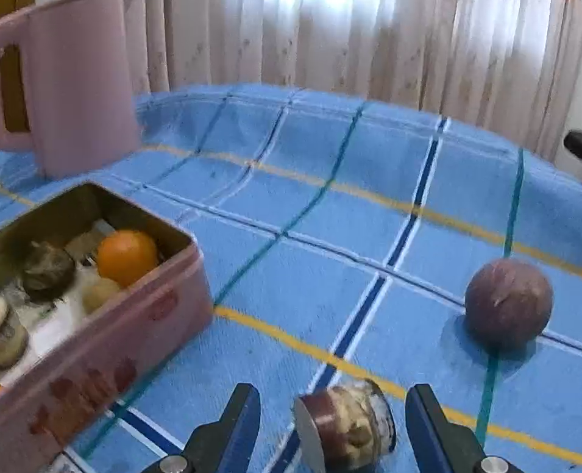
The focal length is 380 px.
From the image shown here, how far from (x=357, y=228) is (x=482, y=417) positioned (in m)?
0.161

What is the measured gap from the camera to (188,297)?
0.578 ft

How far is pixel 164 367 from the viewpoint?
17.1cm

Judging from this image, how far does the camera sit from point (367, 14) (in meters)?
1.086

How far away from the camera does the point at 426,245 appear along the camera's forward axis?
25.1 centimetres

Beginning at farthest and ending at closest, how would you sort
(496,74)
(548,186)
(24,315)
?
(496,74) → (548,186) → (24,315)

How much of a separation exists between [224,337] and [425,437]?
124 mm

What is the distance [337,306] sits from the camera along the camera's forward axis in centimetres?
20.4

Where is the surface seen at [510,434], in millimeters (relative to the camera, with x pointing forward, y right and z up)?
(132, 100, -88)

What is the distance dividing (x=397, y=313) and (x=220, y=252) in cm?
12.1

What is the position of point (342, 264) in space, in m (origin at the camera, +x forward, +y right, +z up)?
(0.236, 0.033, -0.018)

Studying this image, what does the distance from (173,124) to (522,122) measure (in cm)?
185.8

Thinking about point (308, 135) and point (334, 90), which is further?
point (334, 90)

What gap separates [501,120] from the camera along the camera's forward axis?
5.399 ft

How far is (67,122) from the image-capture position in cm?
35.1

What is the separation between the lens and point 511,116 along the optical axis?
1.629 m

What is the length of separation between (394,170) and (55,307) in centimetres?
27.6

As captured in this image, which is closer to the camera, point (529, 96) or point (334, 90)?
point (334, 90)

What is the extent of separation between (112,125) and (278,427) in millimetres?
380

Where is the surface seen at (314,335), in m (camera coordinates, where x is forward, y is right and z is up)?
(0.187, 0.012, -0.051)

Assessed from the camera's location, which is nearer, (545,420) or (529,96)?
(545,420)

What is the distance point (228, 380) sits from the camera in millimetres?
164

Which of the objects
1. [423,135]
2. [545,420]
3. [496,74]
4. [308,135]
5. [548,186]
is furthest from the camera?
[496,74]
